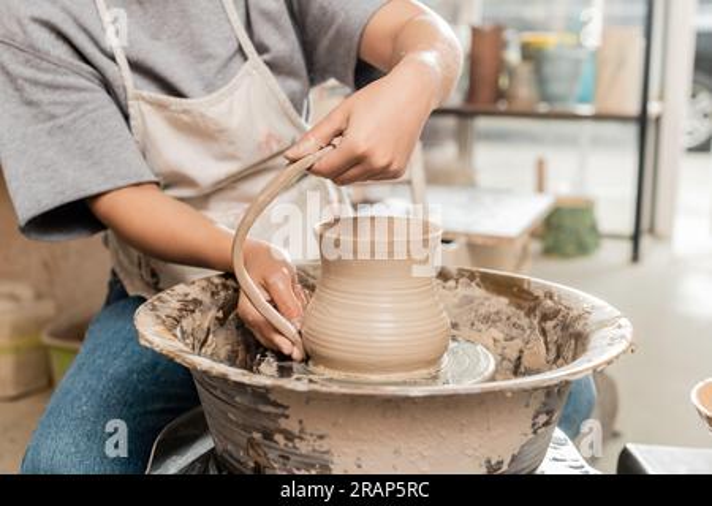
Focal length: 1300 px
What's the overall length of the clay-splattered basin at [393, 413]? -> roughly 0.4 meters
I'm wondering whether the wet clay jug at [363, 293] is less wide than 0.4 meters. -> yes
